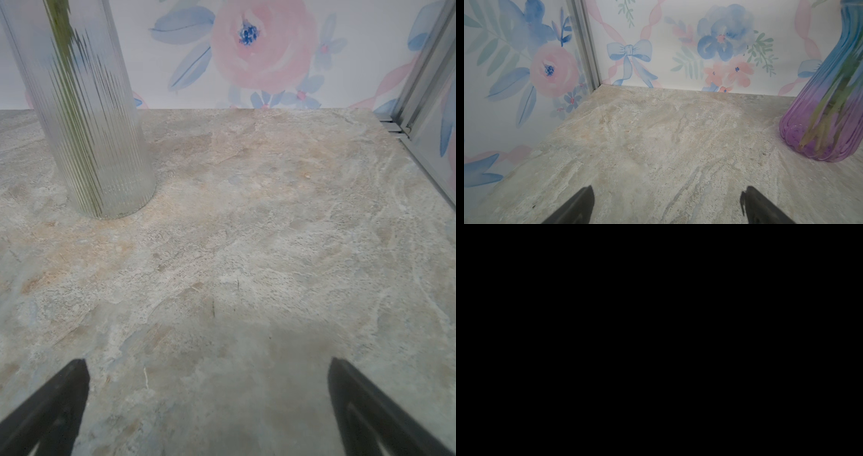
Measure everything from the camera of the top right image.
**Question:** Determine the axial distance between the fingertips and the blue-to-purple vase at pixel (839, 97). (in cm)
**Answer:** 14.6

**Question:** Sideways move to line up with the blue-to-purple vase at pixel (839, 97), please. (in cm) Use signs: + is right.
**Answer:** 25.6

